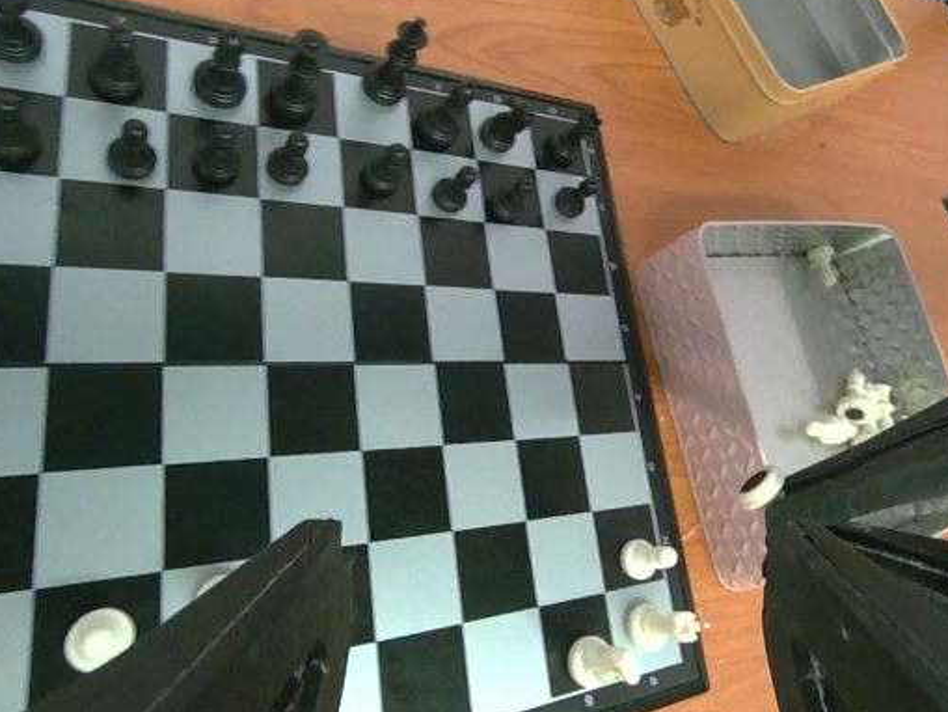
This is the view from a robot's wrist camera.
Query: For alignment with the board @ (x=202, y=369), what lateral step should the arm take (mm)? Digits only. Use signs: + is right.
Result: -118
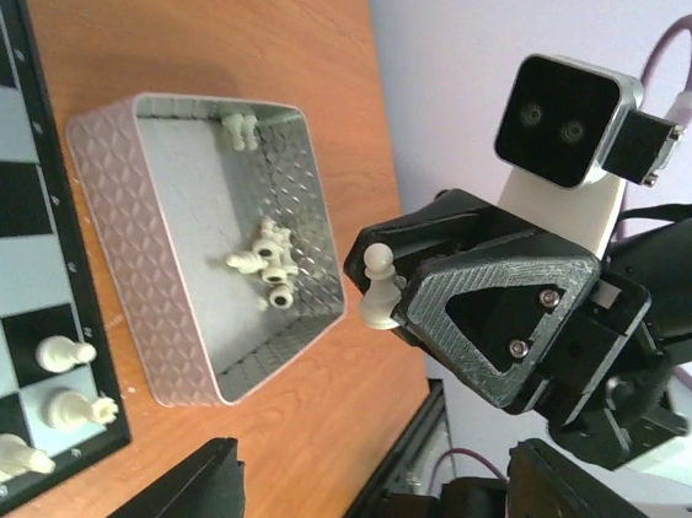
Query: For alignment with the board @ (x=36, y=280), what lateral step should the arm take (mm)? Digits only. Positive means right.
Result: -150
